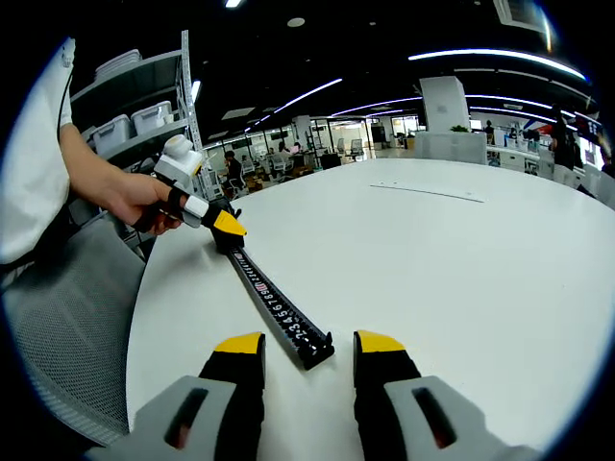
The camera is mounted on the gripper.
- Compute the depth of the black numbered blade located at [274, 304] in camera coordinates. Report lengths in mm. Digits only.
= 164
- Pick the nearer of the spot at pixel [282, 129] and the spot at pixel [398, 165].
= spot at pixel [398, 165]
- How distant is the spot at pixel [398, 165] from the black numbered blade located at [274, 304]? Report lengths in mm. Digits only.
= 802
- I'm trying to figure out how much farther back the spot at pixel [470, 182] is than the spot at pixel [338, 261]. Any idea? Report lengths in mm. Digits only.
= 178
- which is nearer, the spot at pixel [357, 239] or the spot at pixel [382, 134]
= spot at pixel [357, 239]
